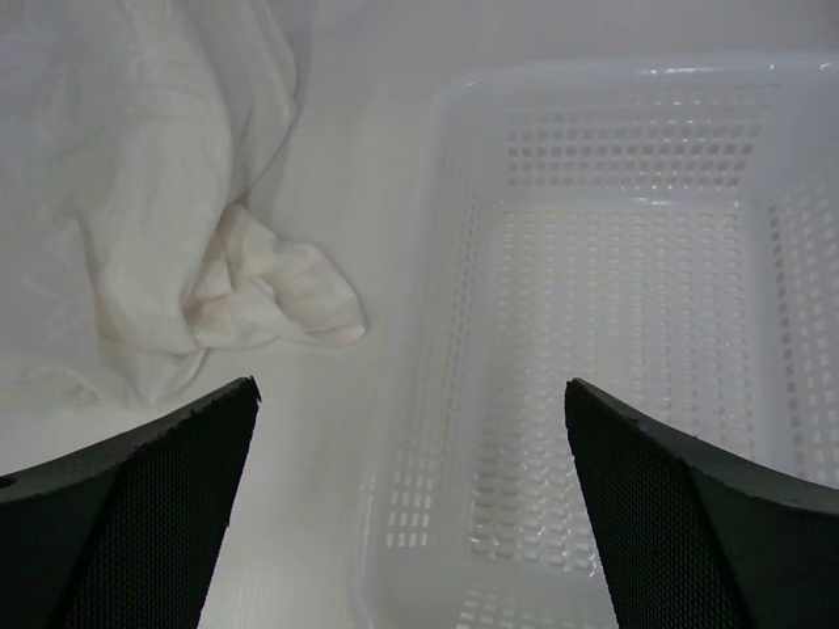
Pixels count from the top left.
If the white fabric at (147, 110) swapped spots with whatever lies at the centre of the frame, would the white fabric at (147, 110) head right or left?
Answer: right
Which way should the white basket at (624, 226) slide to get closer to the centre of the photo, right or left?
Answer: left
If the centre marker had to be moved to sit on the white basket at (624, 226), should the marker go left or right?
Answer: right
